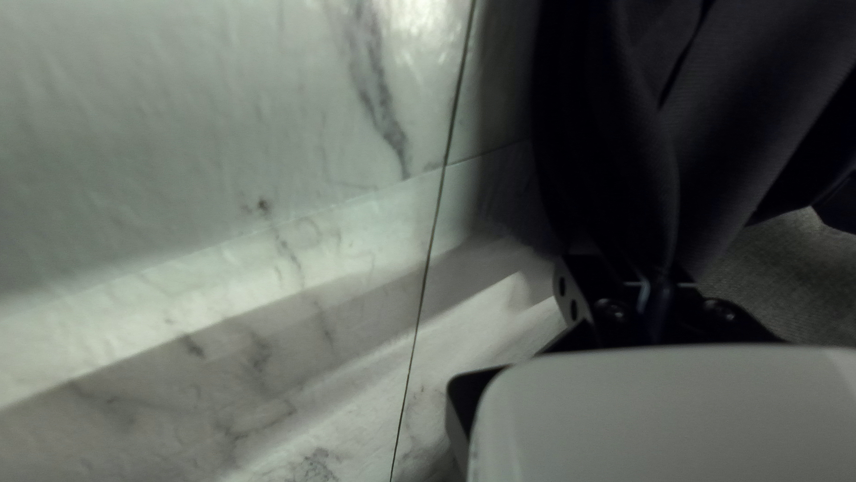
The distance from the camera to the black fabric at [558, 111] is 122mm.
